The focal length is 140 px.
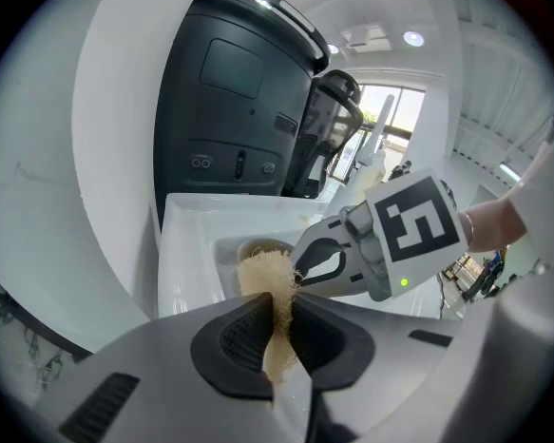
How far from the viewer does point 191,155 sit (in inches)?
12.13

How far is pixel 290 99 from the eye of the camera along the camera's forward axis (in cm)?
38.5

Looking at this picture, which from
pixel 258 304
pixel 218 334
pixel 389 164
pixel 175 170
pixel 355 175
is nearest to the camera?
pixel 218 334

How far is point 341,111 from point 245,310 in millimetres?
956

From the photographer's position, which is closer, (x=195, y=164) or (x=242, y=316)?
(x=242, y=316)

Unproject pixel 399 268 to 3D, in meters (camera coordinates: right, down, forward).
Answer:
(0.092, 0.035, 0.085)

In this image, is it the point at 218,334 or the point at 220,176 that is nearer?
the point at 218,334

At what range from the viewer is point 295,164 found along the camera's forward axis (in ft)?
2.714

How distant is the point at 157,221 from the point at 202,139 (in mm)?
223

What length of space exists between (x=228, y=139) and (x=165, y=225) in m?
0.281

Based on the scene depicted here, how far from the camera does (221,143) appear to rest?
33.7 cm

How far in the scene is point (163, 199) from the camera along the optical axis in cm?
32.1

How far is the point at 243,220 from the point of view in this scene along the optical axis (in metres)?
0.287

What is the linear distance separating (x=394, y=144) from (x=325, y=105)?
182.22 inches

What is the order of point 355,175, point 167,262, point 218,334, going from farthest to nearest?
point 355,175
point 167,262
point 218,334

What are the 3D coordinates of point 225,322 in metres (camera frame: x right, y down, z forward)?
(-0.025, 0.050, 0.060)

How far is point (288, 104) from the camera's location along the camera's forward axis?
0.391 metres

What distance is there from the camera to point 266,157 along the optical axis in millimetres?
457

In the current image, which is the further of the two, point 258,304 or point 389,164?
point 389,164

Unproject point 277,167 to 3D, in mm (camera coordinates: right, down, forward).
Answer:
(0, -201, 516)

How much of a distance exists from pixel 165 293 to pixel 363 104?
21.571ft

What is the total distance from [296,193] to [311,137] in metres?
0.339

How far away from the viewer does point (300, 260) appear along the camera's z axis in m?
0.174
